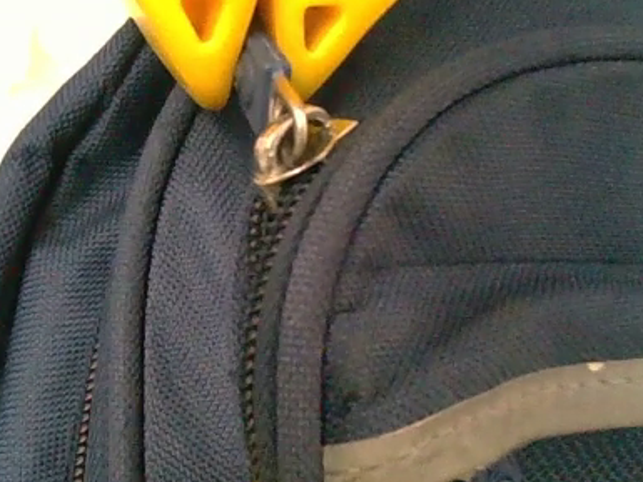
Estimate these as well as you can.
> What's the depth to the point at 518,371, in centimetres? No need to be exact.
Along the camera's viewing axis, the point at 518,371 is 8 cm out.
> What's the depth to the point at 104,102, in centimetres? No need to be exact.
Along the camera's viewing axis, the point at 104,102 is 11 cm out.
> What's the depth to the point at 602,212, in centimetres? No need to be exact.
Along the camera's viewing axis, the point at 602,212 is 10 cm out.
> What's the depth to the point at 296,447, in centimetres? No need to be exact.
Along the camera's viewing axis, the point at 296,447 is 7 cm out.
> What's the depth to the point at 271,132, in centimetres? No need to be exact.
Along the camera's viewing axis, the point at 271,132 is 8 cm out.
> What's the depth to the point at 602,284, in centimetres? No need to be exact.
Along the camera's viewing axis, the point at 602,284 is 10 cm out.
